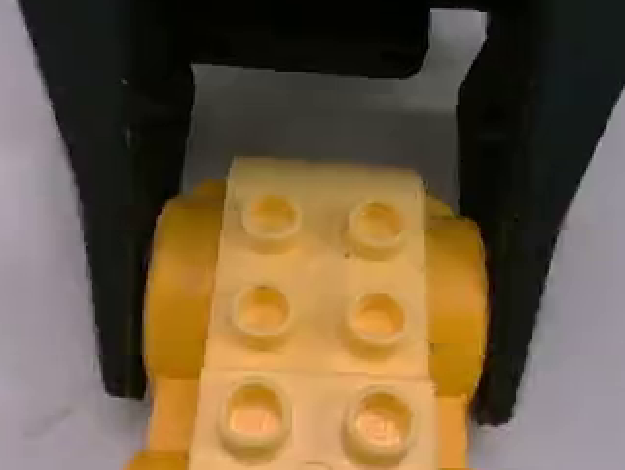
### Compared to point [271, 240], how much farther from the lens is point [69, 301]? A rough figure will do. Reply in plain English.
4 centimeters farther.

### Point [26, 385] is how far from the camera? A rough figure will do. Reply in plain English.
About 14 centimeters from the camera.

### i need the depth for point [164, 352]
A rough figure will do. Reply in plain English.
Approximately 12 centimeters.

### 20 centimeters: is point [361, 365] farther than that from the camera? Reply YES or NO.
NO

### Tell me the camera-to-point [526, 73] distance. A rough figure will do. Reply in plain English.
11 centimeters.

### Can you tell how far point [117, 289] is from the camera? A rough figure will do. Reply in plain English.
12 centimeters.

